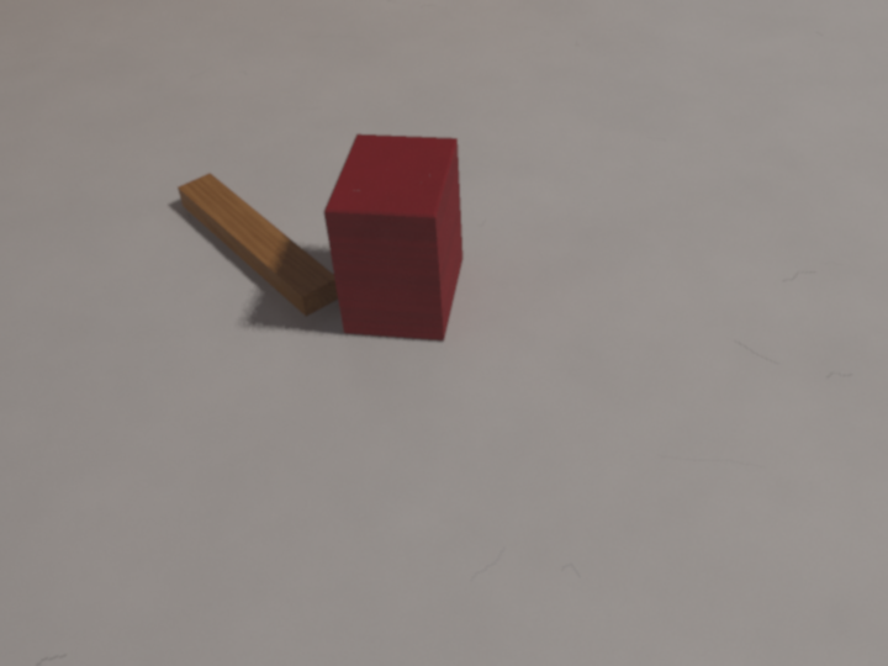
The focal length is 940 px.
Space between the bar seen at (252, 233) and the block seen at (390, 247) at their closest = 7 mm
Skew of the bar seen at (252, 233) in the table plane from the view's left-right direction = 51 deg
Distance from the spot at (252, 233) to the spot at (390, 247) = 99 mm
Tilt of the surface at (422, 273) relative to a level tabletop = 90 deg
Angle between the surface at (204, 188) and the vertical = 90 deg
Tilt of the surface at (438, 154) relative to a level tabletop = 0 deg
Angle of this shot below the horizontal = 43 deg
